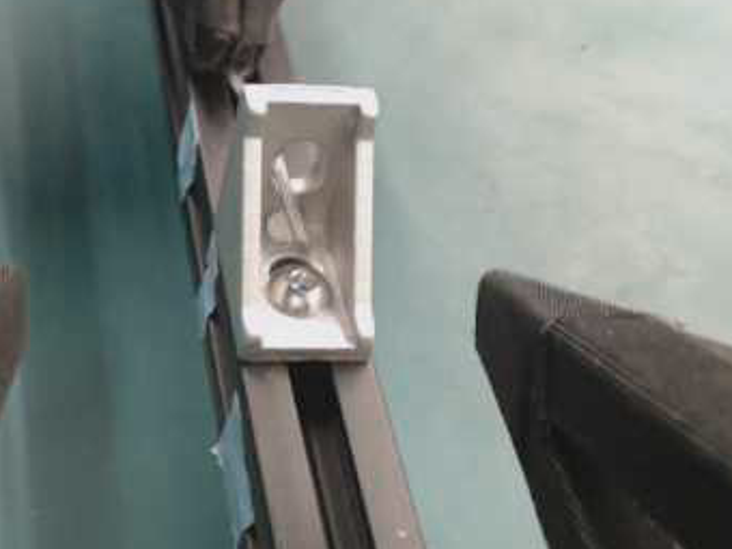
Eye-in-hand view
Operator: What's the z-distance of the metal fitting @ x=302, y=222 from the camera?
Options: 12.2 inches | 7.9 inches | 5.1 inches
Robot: 7.9 inches
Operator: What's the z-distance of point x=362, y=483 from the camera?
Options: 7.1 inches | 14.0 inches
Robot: 7.1 inches
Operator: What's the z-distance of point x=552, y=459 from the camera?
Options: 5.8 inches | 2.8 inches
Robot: 5.8 inches
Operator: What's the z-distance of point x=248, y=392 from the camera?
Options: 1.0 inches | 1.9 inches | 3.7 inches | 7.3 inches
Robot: 7.3 inches
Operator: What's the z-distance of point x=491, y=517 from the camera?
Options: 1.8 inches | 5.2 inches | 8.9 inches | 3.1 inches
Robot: 8.9 inches
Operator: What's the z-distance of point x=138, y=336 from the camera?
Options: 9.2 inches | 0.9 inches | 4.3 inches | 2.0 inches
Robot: 9.2 inches
